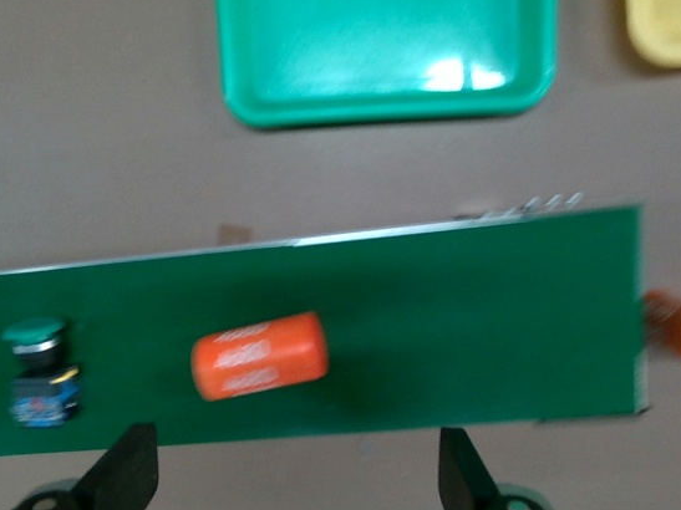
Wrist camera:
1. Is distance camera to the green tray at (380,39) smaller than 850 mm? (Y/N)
Y
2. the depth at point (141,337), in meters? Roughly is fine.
That's 0.36 m.
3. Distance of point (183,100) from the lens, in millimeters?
It's 403 mm away.
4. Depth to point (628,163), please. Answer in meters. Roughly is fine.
Roughly 0.39 m from the viewpoint.
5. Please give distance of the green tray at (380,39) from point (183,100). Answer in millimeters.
My estimate is 169 mm.
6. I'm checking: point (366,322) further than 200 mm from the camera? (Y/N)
Y
